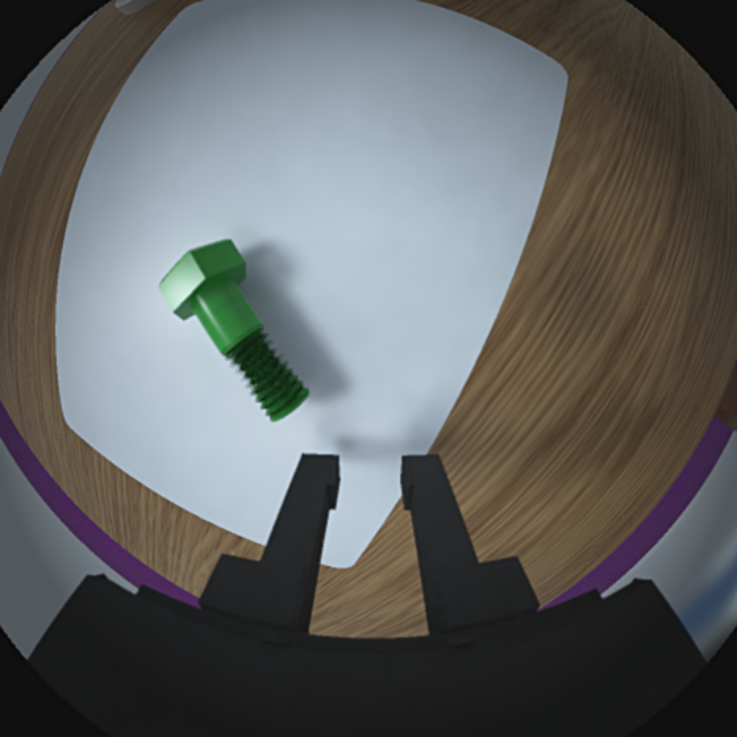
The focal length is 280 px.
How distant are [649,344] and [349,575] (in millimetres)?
251

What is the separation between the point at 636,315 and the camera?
0.339ft

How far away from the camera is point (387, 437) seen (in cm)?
12.4

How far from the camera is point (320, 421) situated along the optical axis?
0.401ft

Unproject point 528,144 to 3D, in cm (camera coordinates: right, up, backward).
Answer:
(7.2, 10.1, -8.2)

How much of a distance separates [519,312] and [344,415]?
89mm

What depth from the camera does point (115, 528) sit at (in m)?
0.171

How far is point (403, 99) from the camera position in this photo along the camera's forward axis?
0.079 metres

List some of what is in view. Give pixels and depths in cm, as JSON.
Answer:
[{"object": "bolt", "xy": [232, 323], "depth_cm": 8.5}]

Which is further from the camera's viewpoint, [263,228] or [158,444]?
[158,444]

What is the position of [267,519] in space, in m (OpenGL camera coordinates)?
(-0.060, -0.090, -0.143)

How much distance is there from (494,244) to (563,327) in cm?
5.2

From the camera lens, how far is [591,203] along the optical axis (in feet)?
0.290

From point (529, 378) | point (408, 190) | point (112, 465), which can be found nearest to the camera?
point (408, 190)

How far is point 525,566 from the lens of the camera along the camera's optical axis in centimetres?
16.3

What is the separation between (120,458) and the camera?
13.7cm

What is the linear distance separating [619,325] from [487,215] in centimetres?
9.5

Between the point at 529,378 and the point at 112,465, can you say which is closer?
the point at 529,378
